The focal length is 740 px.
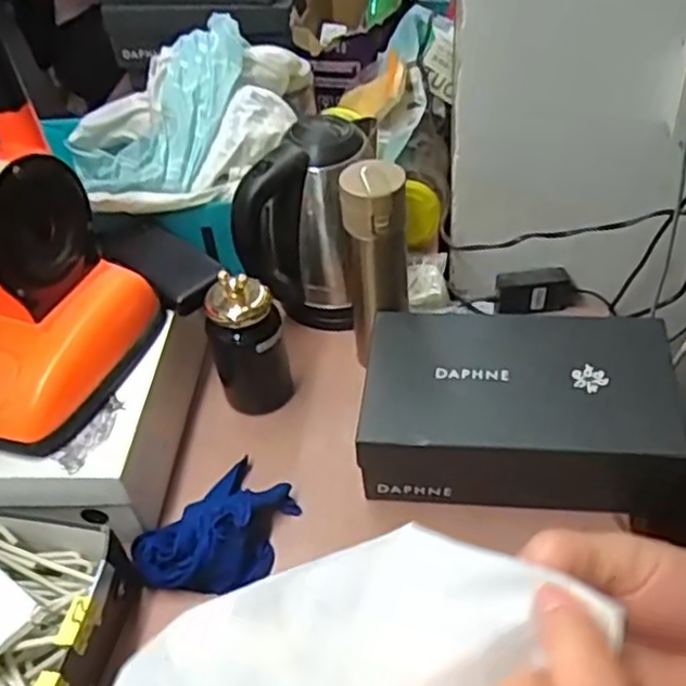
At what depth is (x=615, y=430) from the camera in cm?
66.6

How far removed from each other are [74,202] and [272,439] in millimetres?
316

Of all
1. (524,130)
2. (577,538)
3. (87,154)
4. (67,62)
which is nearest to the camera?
(577,538)

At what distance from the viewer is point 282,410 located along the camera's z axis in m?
0.846

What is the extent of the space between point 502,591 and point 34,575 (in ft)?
1.827

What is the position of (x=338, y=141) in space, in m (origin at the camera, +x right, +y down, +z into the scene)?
(-0.004, -0.209, 0.813)

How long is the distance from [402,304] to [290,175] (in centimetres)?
17.6

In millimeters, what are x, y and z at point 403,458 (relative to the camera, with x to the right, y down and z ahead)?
(57, 109, 689)

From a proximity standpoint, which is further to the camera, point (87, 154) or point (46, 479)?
point (87, 154)

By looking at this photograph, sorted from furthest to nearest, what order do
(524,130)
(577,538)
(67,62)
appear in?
(67,62) → (524,130) → (577,538)

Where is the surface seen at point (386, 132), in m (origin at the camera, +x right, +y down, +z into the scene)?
(0.061, -0.281, 1.046)

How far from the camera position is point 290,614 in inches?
11.04

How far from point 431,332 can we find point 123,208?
379 millimetres

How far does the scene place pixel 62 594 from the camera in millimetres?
652

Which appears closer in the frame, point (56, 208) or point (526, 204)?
point (56, 208)

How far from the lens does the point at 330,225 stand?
87.0cm

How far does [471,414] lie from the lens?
686mm

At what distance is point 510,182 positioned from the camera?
801 mm

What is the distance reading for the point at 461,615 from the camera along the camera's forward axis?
0.227 meters

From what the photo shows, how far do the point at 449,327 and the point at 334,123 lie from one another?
0.254 metres

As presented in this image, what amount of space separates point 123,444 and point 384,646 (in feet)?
1.621

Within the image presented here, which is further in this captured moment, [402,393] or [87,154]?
[87,154]

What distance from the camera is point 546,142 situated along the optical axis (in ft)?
2.597
